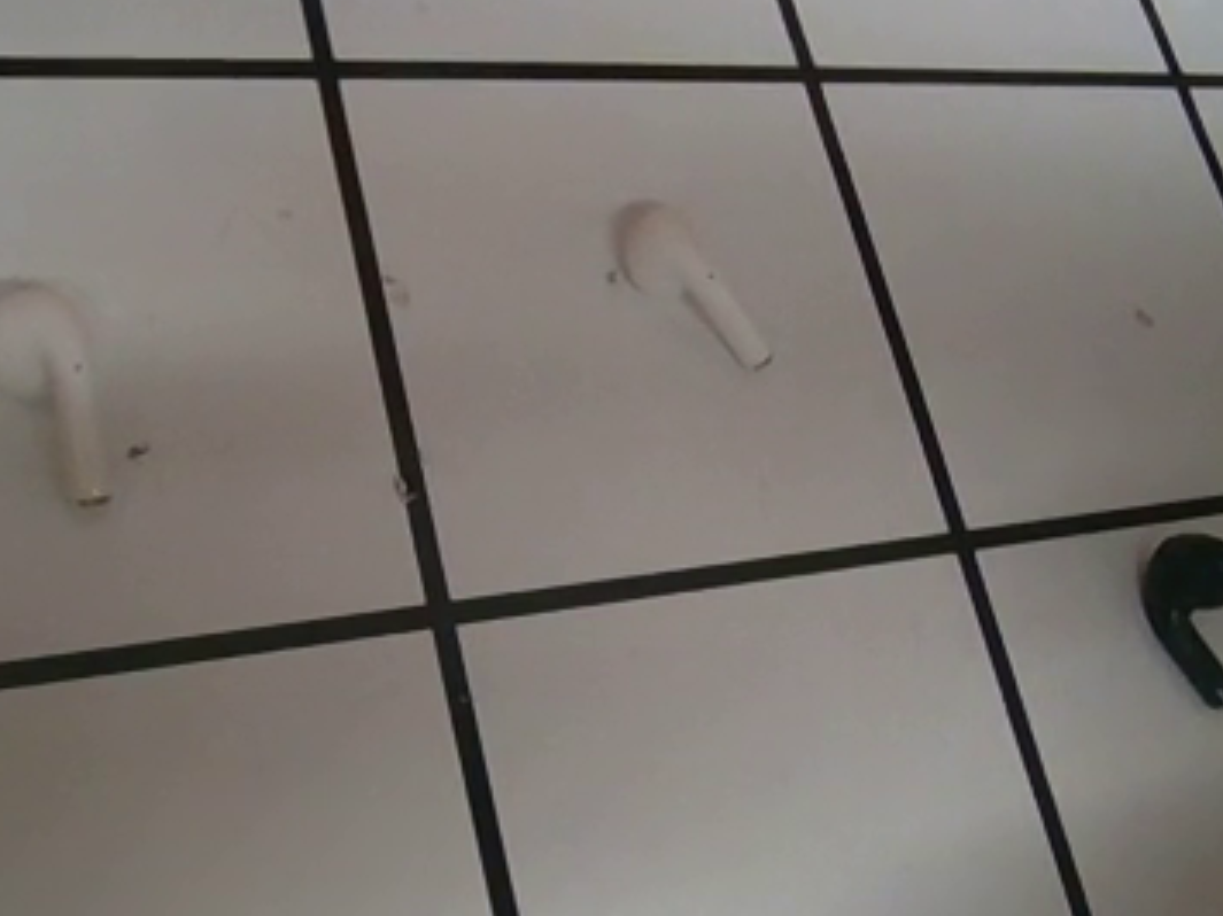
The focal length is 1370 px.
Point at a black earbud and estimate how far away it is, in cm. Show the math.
Position in the image: (1190, 573)
Opposite edges: (1191, 535), (1191, 683)
Size in pixels = 683 - 535 = 148 px
Actual size ≈ 2.7 cm
Distance from the camera = focal length * actual size / size in pixels = 1370 * 2.7 / 148 = 25.0 cm
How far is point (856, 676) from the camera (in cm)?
23.1
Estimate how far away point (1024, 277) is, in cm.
27.3
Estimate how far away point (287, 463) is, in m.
0.212
